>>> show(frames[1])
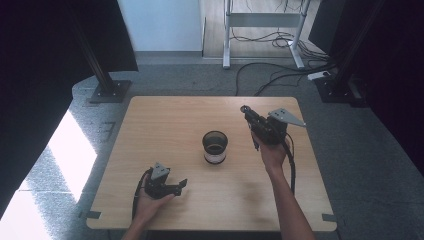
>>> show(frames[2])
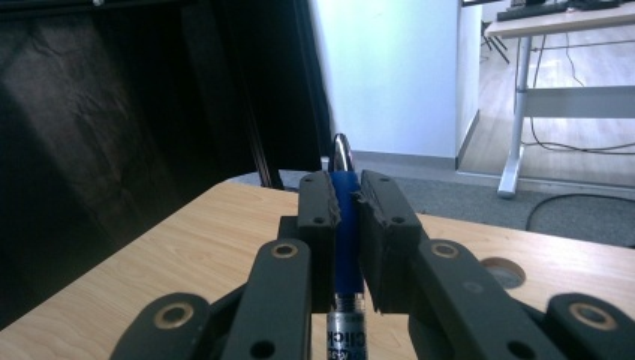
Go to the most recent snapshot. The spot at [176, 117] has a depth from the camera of 138cm.
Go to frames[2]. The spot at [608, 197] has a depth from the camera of 138cm.
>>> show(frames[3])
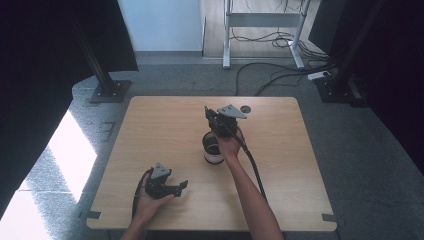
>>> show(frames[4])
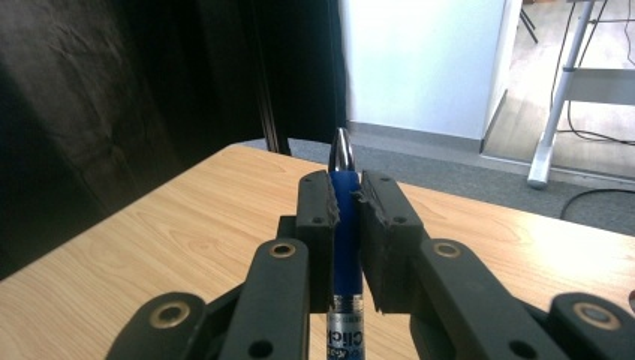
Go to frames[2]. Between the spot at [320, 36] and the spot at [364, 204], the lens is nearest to the spot at [364, 204].
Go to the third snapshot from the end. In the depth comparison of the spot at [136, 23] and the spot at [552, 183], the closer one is the spot at [136, 23].
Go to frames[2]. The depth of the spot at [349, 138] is 203cm.
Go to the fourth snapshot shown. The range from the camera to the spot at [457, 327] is 5cm.
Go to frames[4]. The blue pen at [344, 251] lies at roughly 10cm from the camera.
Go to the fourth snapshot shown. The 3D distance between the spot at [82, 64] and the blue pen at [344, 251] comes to 115cm.
